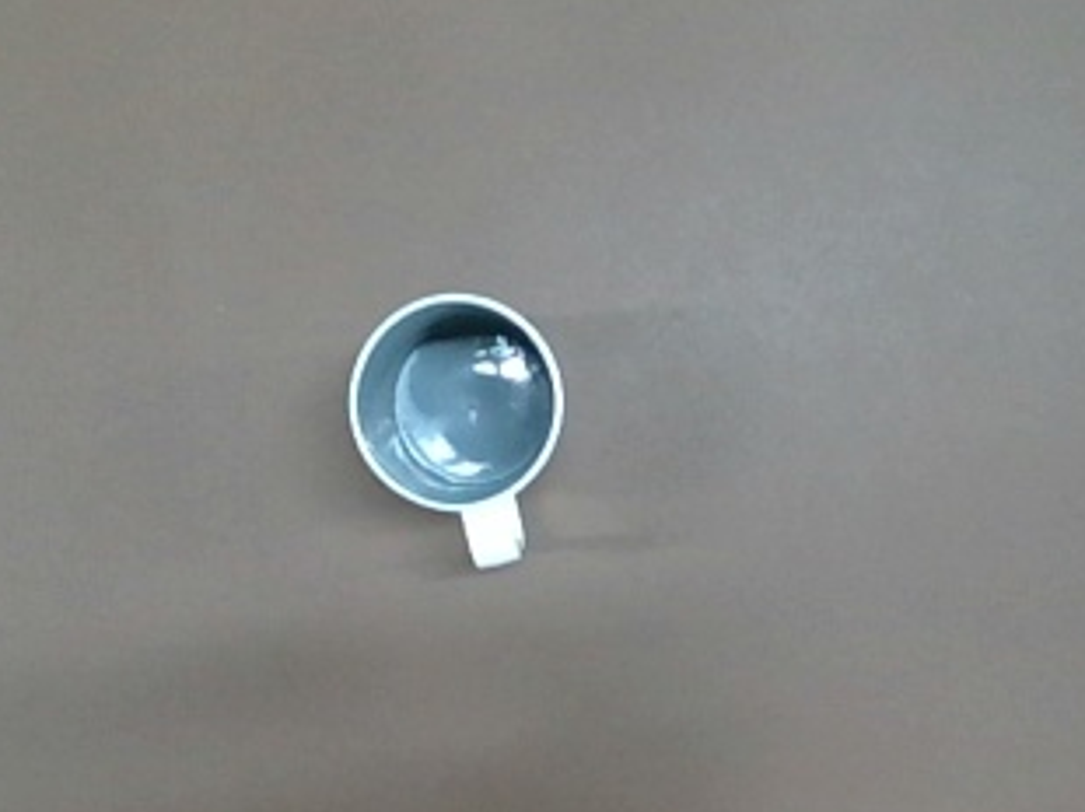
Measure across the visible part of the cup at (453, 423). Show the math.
True size ≈ 9.5 cm
Edges: (350, 392), (551, 453)
Size in pixels = √((551 − 350)² + (453 − 392)²) = 210 px
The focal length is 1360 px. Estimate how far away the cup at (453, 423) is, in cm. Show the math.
Distance from the camera = focal length × true size / size in pixels = 1360 × 9.5 / 210 = 61.5 cm
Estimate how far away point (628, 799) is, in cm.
64.2
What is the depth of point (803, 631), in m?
0.629
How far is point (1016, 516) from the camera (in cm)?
61.9
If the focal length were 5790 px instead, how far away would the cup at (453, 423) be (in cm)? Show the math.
Distance from the camera = focal length × true size / size in pixels = 5790 × 9.5 / 210 = 261.9 cm
